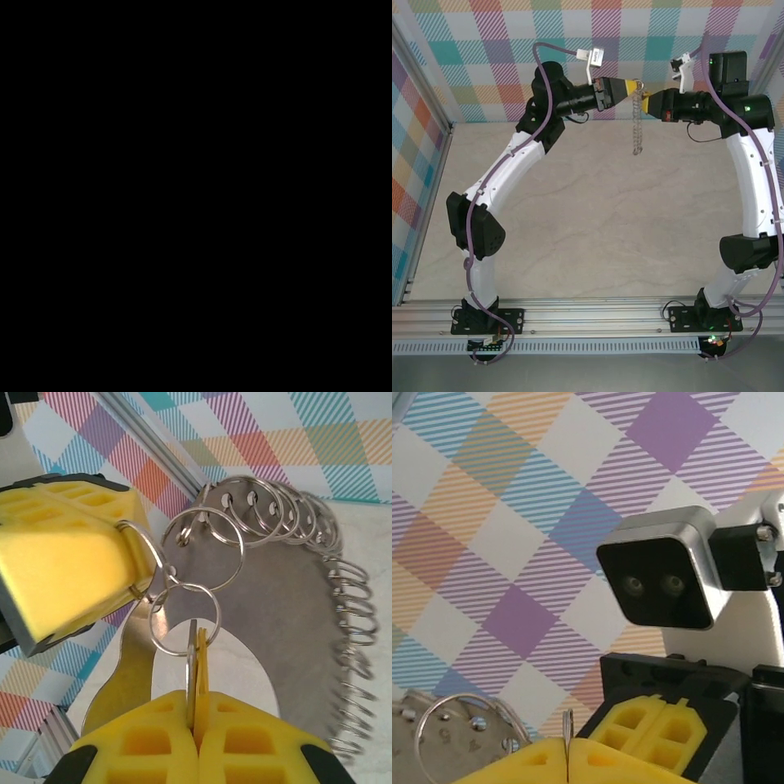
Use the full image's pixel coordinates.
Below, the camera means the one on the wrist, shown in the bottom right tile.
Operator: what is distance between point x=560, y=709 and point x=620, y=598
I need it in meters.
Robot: 0.530 meters.
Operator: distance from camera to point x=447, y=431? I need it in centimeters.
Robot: 58.7 centimeters.
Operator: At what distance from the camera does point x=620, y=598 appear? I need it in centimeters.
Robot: 17.4 centimeters.
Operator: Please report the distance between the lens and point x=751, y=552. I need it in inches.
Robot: 5.7 inches.
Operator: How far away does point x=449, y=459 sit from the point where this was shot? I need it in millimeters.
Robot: 595 millimeters.
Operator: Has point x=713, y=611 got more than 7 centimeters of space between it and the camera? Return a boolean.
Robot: True
